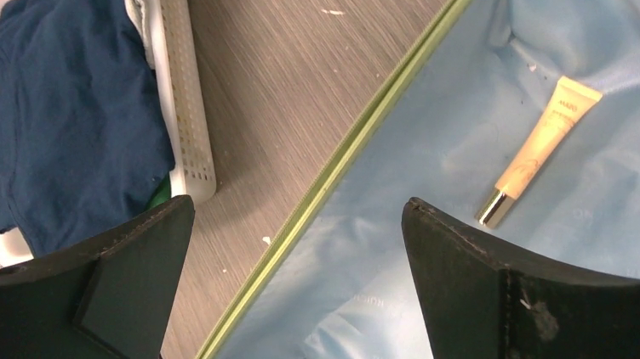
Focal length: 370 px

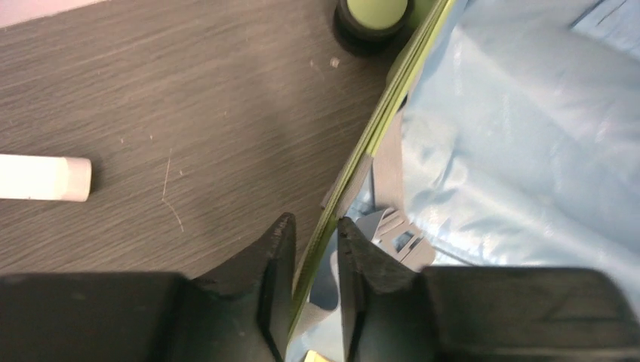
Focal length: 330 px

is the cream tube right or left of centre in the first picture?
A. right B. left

A

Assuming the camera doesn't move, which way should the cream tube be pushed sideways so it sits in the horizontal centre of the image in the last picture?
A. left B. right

B

